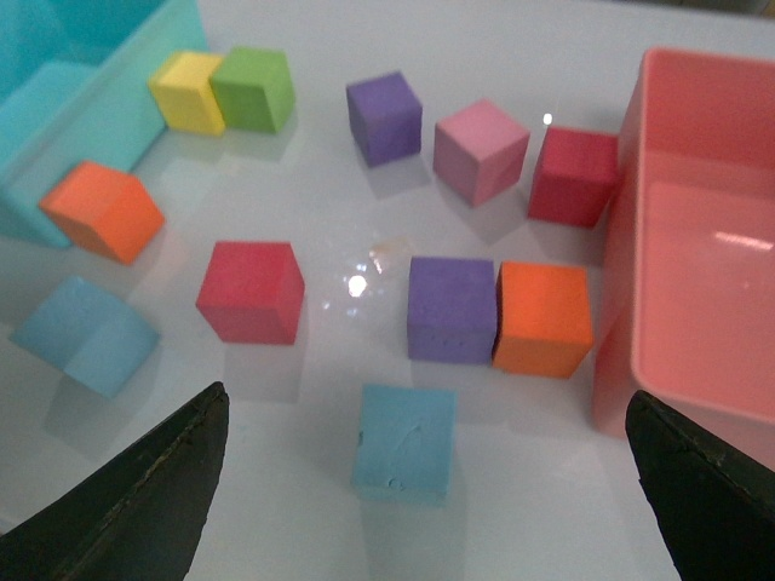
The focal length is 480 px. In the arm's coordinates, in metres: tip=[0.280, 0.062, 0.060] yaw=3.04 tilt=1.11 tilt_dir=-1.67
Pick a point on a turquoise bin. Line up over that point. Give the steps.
Turquoise bin: pixel (95, 79)
Going straight down, the gripper lands at: (399, 539)
Error right in the picture ≈ -0.245 m
Error up in the picture ≈ 0.315 m
Picture right, in the arm's axes = (cos(yaw), sin(yaw)) = (cos(3.04), sin(3.04)) = (-0.995, 0.101)
Picture up, in the arm's axes = (-sin(yaw), cos(yaw)) = (-0.101, -0.995)
Move = error right · picture right + error up · picture up = -0.245 · (-0.995, 0.101) + 0.315 · (-0.101, -0.995) = (0.212, -0.338) m
New position = tip + move = (0.280, 0.062) + (0.212, -0.338) = (0.492, -0.276) m
Length of the move = √(0.212² + (-0.338)²) = 0.399 m
Lined up before the move (within 0.02 m)? 0.399 ≥ 0.02, so no
